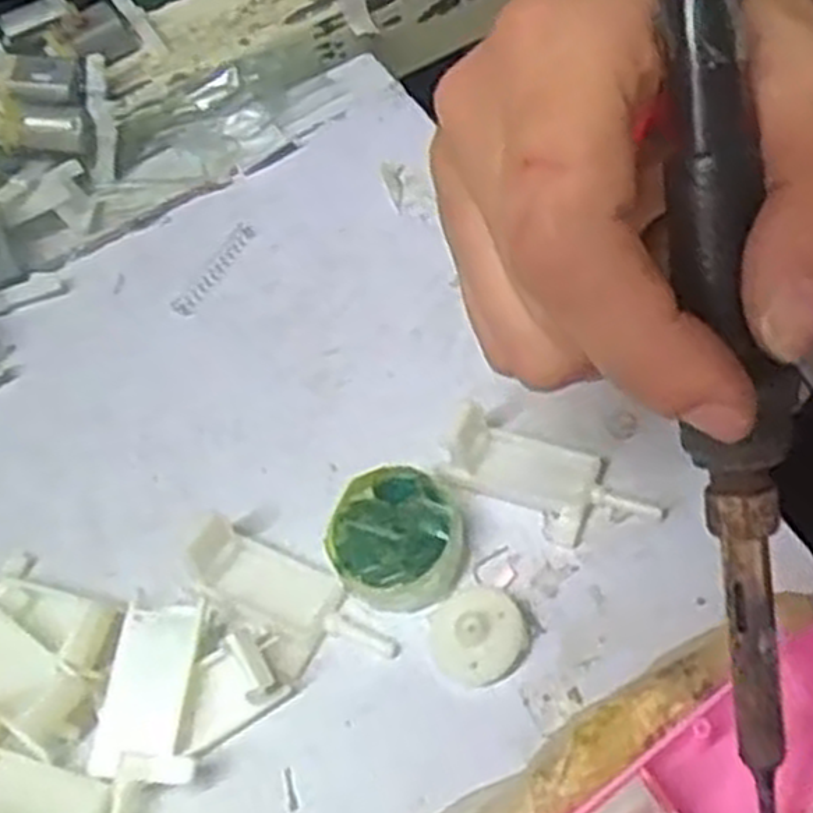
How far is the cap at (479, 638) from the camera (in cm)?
26.7
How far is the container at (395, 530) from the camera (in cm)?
27.9
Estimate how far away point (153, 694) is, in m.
0.26
